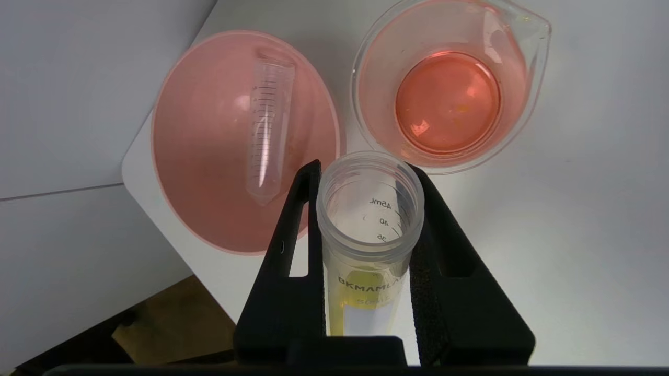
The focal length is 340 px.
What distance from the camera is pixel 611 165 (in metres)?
0.217

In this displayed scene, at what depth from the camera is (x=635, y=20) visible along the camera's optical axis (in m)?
0.204

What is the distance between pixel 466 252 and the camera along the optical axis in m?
0.083

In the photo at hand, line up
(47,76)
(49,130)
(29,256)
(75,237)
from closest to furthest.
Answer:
1. (47,76)
2. (49,130)
3. (29,256)
4. (75,237)

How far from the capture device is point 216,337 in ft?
4.696

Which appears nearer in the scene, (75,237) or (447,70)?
(447,70)

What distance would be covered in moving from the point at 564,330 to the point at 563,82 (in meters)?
0.173

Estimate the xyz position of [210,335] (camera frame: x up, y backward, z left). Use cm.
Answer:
(-64.5, -144.1, 51.9)

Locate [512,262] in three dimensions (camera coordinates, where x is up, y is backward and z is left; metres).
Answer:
(-0.056, -0.246, -0.133)

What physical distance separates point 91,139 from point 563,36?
0.390 metres

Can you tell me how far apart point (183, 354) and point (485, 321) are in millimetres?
1762

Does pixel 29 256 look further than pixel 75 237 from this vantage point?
No

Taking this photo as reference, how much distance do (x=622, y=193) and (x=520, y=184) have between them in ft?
0.193

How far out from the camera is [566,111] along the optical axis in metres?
0.222

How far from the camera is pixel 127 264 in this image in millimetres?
547

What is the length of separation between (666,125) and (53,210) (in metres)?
0.505

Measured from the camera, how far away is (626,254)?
22.0cm

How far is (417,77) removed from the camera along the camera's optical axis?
24.9 centimetres

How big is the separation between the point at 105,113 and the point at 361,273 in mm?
310

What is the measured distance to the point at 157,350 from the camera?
5.137ft

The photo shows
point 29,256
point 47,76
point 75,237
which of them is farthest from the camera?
point 75,237

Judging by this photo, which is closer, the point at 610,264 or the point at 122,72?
the point at 610,264

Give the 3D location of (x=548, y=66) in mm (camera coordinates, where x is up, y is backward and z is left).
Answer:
(79, -222, -144)
